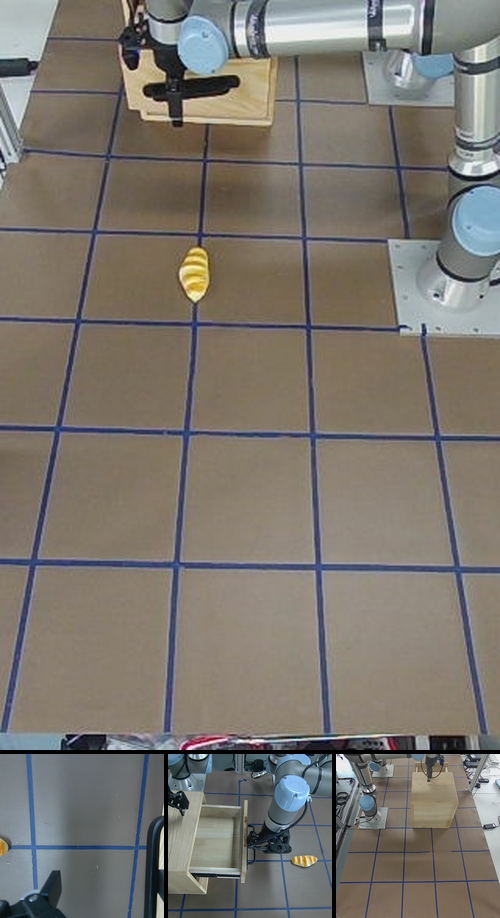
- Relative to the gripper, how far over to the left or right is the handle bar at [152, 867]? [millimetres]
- right: 36mm
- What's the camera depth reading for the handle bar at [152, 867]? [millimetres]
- approximately 136mm
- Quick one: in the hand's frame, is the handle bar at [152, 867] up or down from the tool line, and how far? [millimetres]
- up: 16mm
